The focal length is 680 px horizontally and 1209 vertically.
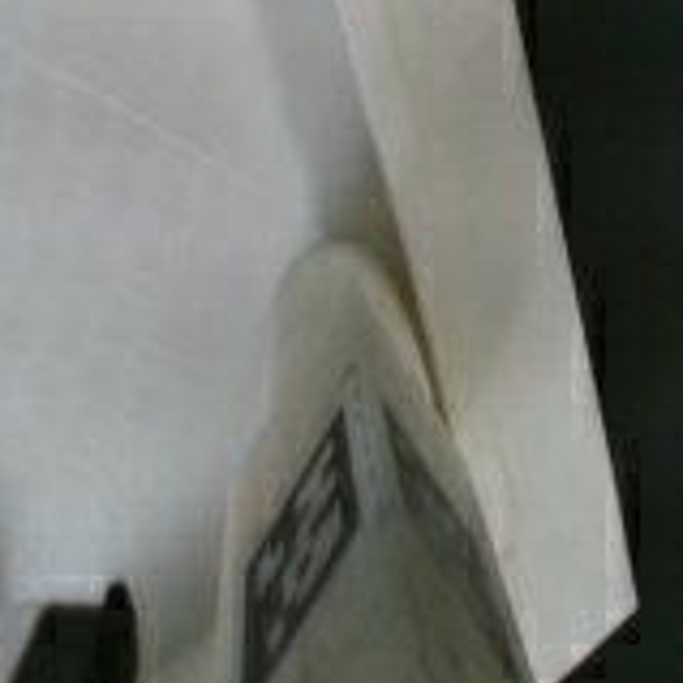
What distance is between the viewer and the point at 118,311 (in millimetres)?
148

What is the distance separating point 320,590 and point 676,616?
0.442ft

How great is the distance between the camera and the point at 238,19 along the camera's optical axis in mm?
139

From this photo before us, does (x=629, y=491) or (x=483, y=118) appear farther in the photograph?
(x=629, y=491)

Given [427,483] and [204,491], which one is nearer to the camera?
[427,483]

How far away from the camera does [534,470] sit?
13.2 cm

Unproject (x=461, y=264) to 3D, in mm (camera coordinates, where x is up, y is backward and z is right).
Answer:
(8, -124, 22)

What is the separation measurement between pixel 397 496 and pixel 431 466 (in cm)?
2.0

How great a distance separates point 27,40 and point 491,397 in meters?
0.100

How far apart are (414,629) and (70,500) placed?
115 mm

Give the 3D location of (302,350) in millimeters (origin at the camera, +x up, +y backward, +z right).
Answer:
(-1, -125, -7)

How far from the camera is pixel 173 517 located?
0.157m

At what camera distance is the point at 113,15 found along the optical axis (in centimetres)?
13.7

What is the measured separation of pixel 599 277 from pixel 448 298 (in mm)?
51

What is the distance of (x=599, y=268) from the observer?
0.156 m

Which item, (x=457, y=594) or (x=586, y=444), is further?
(x=586, y=444)

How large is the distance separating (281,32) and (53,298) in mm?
58

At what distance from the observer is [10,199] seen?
14.2cm

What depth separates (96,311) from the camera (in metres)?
0.148

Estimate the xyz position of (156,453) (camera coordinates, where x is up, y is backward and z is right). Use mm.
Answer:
(-14, -154, -41)

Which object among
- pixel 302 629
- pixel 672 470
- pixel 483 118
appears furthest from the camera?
pixel 672 470

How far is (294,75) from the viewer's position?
5.58 inches

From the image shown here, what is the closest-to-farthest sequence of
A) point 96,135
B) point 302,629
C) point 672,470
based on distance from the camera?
point 302,629 → point 96,135 → point 672,470
